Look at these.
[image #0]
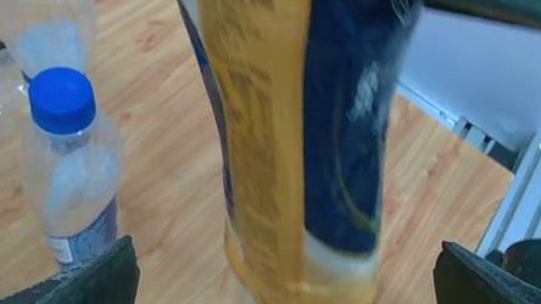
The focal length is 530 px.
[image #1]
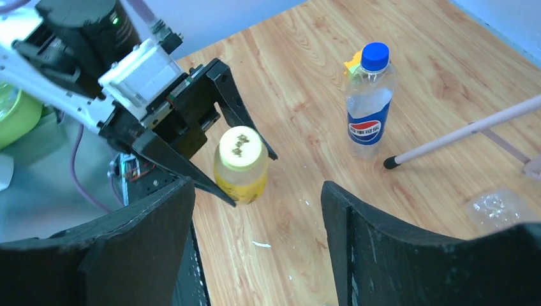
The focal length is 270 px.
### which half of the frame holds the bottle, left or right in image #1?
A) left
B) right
B

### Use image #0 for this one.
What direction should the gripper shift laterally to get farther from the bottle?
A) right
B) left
A

